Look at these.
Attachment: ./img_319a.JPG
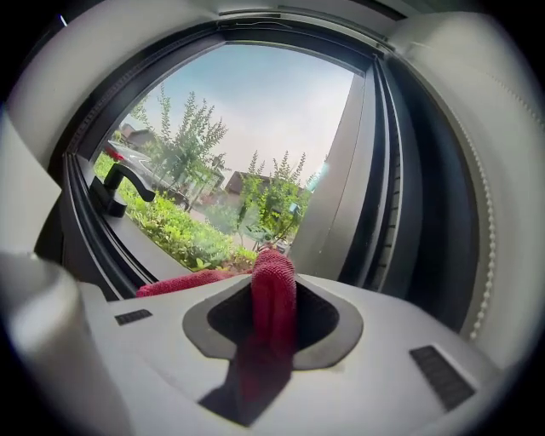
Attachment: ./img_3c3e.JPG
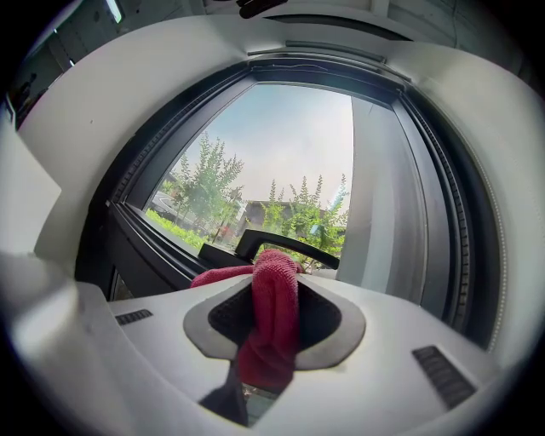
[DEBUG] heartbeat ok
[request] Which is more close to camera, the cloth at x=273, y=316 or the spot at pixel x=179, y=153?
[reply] Looking at the cloth at x=273, y=316 and the spot at pixel x=179, y=153, the camera sits closer to the cloth at x=273, y=316.
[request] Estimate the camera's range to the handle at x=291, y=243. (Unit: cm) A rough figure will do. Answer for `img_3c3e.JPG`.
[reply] The distance from the camera to the handle at x=291, y=243 is 15 cm.
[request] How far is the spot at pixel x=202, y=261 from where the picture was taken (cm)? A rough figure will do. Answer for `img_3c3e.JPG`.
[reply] The spot at pixel x=202, y=261 has a depth from the camera of 14 cm.
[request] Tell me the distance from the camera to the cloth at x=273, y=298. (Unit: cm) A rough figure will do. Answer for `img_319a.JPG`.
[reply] Along the camera's viewing axis, the cloth at x=273, y=298 is 7 cm out.
